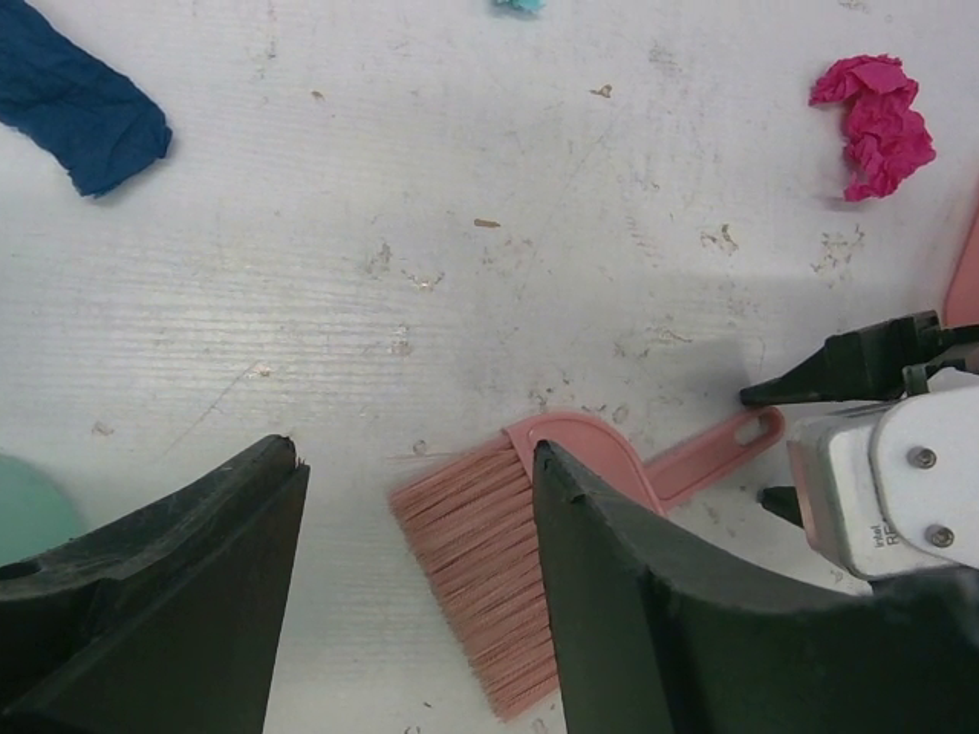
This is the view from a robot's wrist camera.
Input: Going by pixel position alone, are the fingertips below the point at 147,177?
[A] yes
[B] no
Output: A
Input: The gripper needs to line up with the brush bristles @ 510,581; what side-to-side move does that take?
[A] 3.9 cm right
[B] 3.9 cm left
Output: A
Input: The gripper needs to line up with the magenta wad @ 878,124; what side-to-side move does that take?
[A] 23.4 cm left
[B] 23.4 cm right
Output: B
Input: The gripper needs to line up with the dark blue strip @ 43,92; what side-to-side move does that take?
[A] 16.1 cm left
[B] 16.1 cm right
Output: A
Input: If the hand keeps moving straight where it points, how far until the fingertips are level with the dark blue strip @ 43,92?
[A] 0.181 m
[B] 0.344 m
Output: A
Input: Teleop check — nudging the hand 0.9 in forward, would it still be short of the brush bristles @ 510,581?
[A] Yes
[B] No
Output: A
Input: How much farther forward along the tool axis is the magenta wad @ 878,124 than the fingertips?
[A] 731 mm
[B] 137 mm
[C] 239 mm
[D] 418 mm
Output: C
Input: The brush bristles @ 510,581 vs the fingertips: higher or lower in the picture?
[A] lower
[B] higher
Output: A
